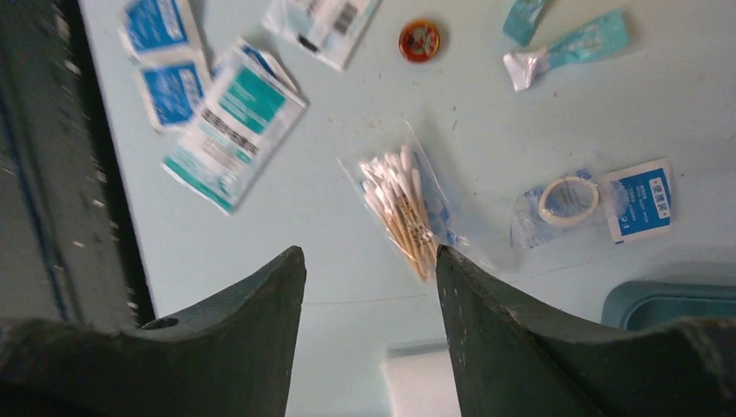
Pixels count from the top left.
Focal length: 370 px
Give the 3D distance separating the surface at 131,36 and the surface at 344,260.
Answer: approx. 8.2 inches
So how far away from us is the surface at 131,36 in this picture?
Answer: approx. 9.6 inches
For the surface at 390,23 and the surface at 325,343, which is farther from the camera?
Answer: the surface at 325,343
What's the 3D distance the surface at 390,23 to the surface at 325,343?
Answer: approx. 9.3 inches
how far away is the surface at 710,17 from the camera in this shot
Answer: approx. 9.0 inches
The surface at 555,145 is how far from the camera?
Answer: approx. 9.9 inches
